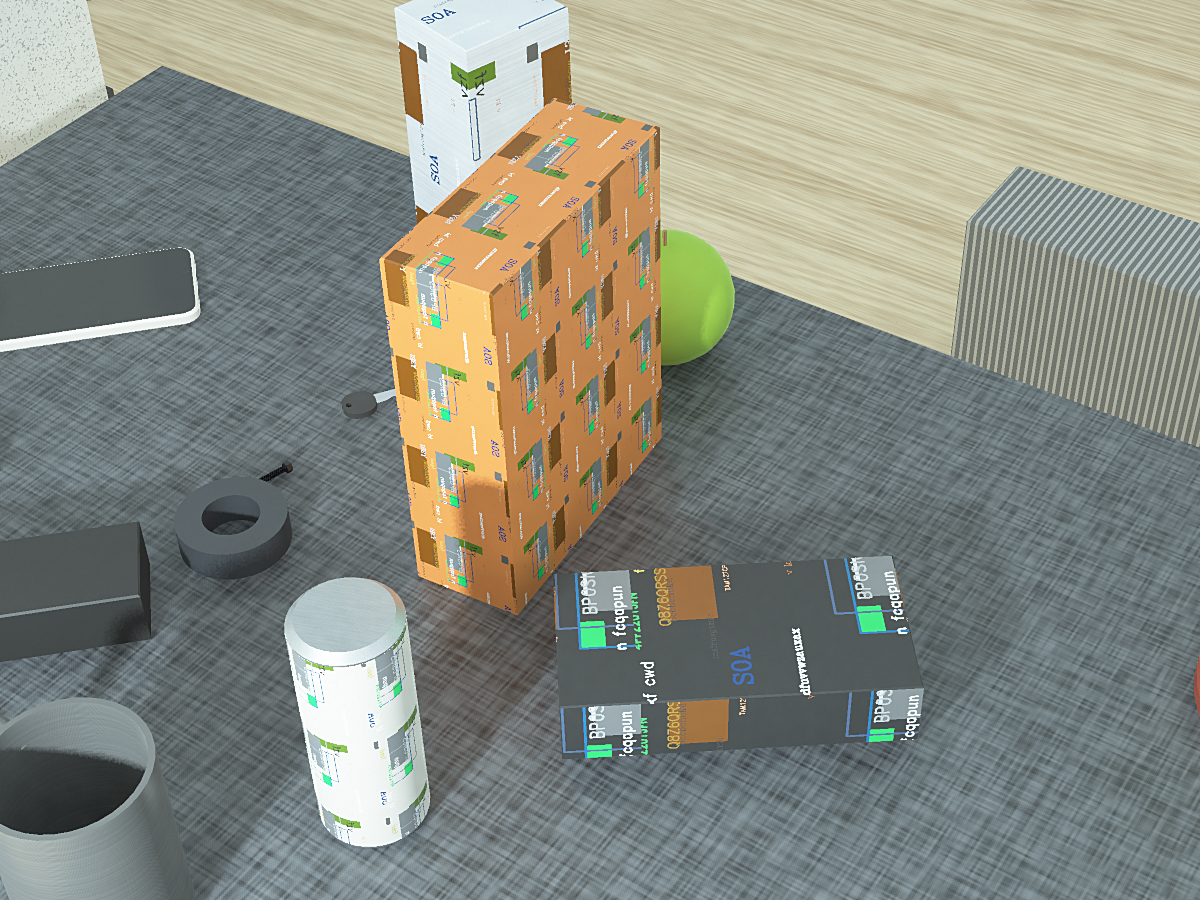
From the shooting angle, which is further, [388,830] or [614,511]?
[614,511]

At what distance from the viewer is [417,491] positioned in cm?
99.9

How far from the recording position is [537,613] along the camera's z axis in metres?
1.022

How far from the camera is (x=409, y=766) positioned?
2.899ft

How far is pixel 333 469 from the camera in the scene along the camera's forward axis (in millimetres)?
1112

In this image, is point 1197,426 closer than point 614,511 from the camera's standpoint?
No

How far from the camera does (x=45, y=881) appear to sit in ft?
2.656

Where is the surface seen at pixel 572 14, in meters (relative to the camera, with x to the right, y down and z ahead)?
(-0.046, -0.733, 3.256)

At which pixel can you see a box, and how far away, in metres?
[734,657], 0.942 metres

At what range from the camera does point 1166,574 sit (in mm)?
1032

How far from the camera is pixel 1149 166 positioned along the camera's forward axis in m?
2.867

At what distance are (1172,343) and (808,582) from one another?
1.303m

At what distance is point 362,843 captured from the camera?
90.3 centimetres

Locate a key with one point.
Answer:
[365, 403]

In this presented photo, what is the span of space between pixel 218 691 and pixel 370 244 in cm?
39.3

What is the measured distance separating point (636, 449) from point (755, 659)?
0.634ft

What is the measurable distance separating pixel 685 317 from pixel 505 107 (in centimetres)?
16.2

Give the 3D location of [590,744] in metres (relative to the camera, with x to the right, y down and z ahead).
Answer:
(-0.005, 0.143, 0.940)

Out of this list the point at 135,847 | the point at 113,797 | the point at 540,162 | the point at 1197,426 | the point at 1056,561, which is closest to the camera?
the point at 135,847
